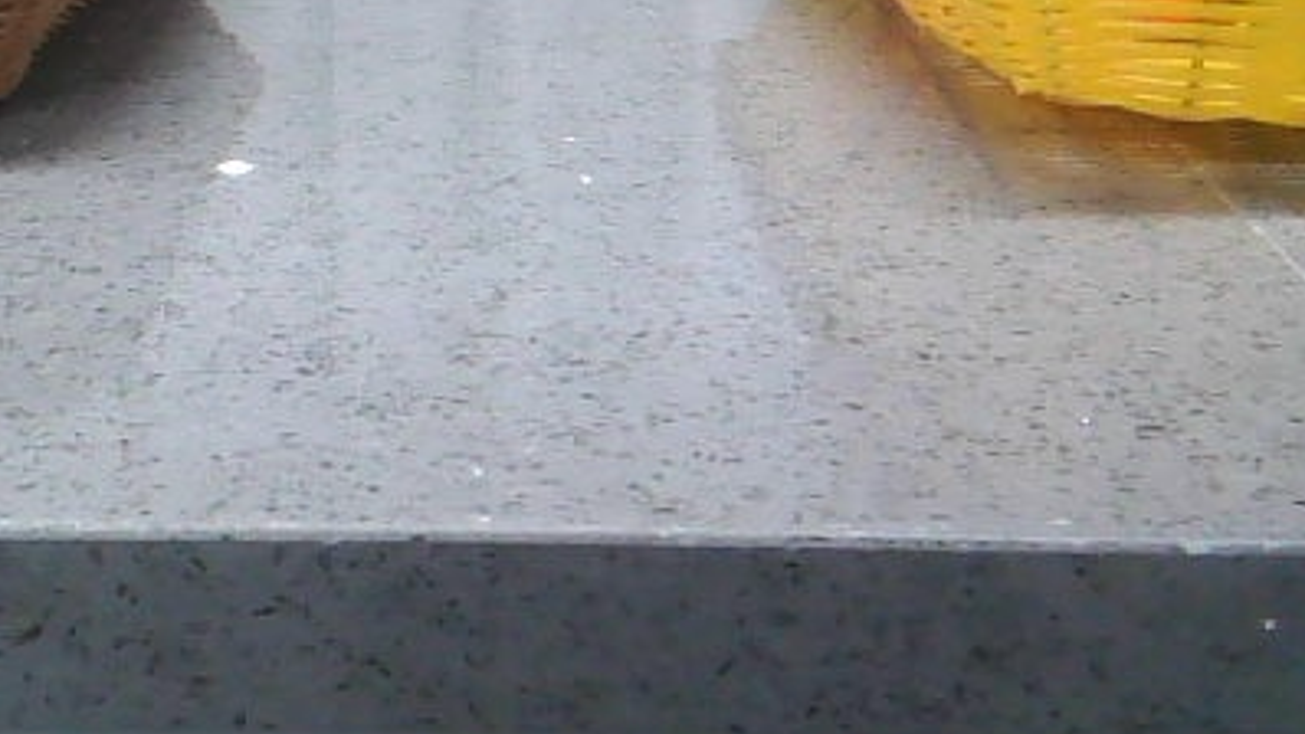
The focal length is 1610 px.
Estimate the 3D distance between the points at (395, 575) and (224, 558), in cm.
2.7
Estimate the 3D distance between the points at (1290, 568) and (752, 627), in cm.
8.3
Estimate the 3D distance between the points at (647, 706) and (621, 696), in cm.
0.5
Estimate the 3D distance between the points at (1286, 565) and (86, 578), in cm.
18.7
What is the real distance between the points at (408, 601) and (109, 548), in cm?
4.7
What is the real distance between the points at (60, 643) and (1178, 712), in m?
0.180
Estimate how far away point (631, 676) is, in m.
0.259
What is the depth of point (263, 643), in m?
0.258
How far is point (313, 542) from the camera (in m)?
0.252
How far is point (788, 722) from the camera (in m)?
0.262
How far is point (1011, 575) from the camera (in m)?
0.251
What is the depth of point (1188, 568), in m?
0.250
